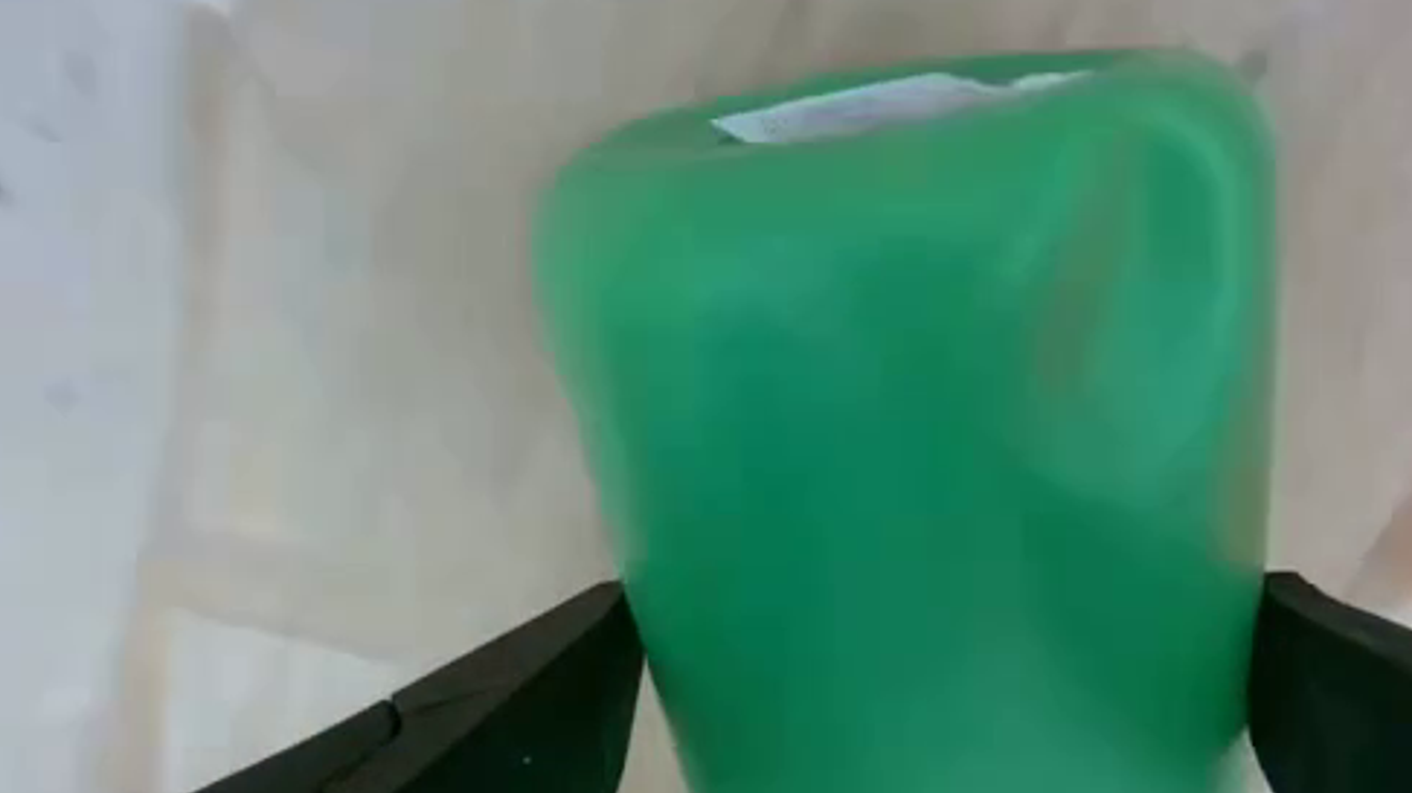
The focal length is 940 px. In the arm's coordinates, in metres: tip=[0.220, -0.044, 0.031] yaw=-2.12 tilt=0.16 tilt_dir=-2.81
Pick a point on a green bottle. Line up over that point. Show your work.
Green bottle: at (922, 463)
Where the gripper would land: (928, 606)
Offset right in the image ≈ -0.003 m
Offset up in the image ≈ 0.025 m
Image right, in the arm's axes = (cos(yaw), sin(yaw)) = (cos(-2.12), sin(-2.12)) = (-0.522, -0.853)
Image up, in the arm's axes = (-sin(yaw), cos(yaw)) = (0.853, -0.522)
Move = offset right * image right + offset up * image up = -0.003 * (-0.522, -0.853) + 0.025 * (0.853, -0.522) = (0.023, -0.010) m
New position = tip + move = (0.220, -0.044) + (0.023, -0.010) = (0.243, -0.054) m
Distance to move = sqrt(0.023^2 + (-0.010)^2) = 0.025 m
Lined up to begin with (within 0.02 m)? 0.025 >= 0.02, so no
